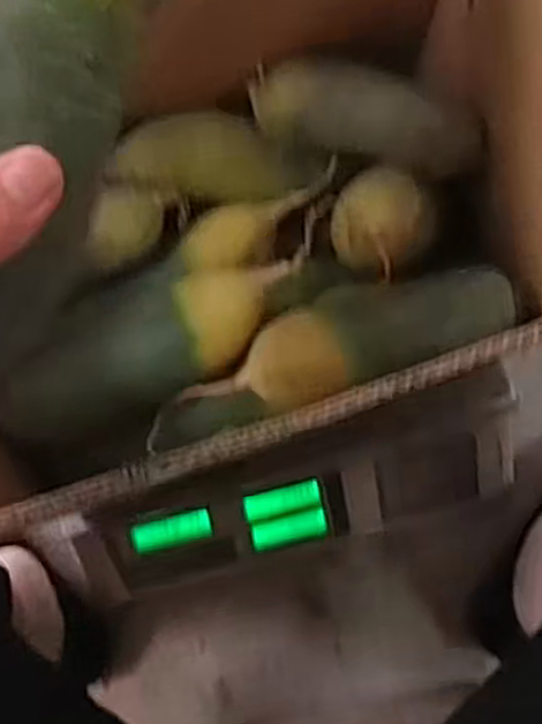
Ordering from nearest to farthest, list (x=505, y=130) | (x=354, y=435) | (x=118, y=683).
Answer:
(x=505, y=130) < (x=354, y=435) < (x=118, y=683)

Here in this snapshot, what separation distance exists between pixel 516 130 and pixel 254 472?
0.298m

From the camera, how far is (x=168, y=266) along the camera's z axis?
20.68 inches

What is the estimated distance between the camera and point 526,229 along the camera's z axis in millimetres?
488

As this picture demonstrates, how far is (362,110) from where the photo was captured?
49.3cm

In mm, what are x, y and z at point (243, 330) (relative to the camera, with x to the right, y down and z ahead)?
(-15, -17, 490)

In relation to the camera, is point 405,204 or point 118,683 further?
point 118,683

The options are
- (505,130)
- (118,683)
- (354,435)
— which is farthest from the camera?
(118,683)

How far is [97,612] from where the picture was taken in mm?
694

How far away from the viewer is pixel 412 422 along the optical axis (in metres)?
0.647

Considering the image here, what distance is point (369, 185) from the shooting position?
0.504 m

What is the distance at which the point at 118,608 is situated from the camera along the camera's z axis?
697 millimetres

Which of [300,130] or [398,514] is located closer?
[300,130]

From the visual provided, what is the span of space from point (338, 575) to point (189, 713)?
16.3 centimetres

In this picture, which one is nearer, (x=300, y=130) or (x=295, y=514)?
(x=300, y=130)

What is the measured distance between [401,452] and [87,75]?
46.3 cm

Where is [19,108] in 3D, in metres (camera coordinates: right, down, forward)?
(-0.067, -0.067, 0.239)

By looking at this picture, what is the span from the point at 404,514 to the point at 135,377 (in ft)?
0.975

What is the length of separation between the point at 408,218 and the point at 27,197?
0.303m

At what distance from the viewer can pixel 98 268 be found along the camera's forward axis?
491 mm

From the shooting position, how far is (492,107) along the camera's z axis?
1.602 ft

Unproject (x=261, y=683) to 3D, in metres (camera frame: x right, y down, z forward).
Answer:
(-0.007, 0.258, 0.713)

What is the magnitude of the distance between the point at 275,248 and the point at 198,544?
26.1cm
